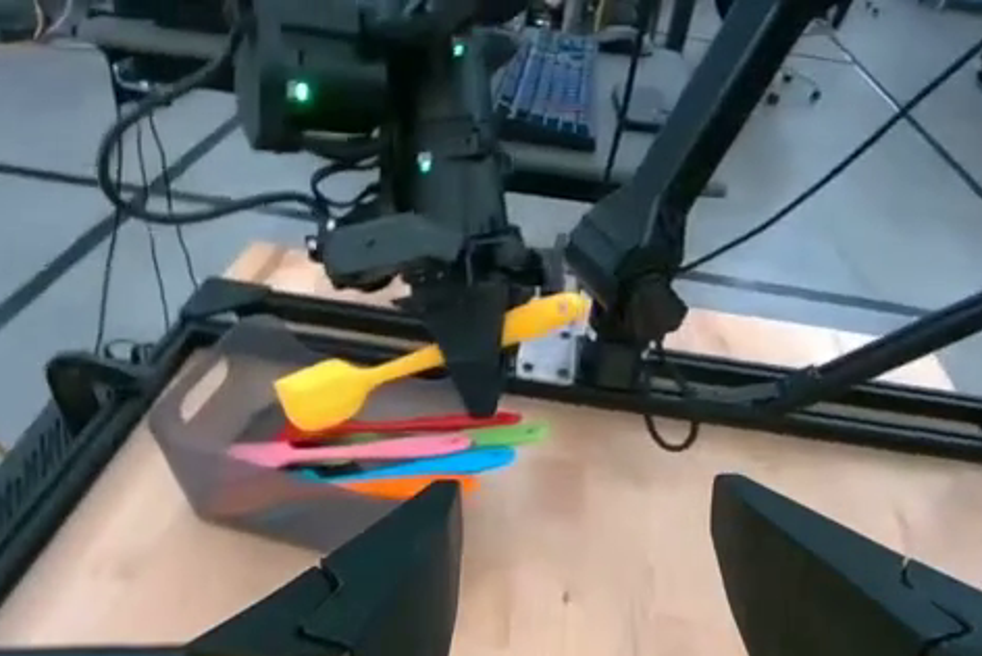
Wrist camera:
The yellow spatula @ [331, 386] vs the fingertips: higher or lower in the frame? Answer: The yellow spatula @ [331, 386] is higher in the frame.
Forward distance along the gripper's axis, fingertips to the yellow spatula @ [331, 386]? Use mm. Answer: 286 mm more.
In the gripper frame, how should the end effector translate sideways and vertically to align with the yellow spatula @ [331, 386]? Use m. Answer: Go 0.124 m to the left and 0.086 m down.
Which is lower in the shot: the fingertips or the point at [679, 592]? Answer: The point at [679, 592] is lower in the shot.
